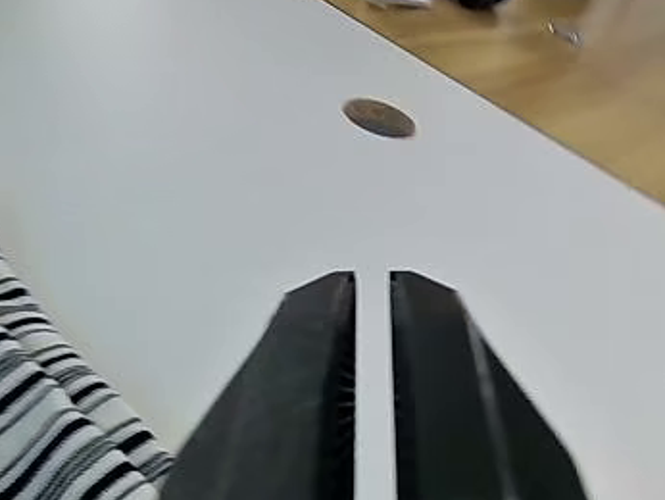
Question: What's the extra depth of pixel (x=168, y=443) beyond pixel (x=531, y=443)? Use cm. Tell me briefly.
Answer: Depth difference is 10.6 cm.

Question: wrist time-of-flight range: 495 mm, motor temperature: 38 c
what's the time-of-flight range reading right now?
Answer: 495 mm

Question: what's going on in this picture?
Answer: a dark two-fingered gripper is held over a smooth pale surface with a small brown oval on it, with some striped fabric off to one side.

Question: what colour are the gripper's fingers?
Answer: they're black.

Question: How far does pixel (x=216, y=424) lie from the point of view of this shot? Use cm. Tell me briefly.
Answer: 6.7 cm or so.

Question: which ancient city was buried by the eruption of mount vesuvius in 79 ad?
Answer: pompeii

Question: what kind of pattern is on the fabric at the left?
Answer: black, grey and white stripes

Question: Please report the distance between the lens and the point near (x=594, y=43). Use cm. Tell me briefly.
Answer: About 62.1 cm from the camera.

